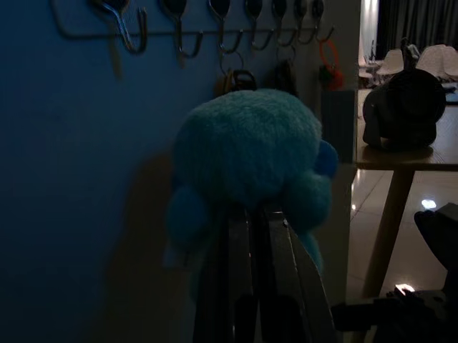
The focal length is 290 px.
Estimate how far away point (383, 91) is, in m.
0.674
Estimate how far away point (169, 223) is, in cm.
11.6
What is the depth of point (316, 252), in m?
0.115
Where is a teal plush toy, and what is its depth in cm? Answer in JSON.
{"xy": [250, 148], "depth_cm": 10.3}
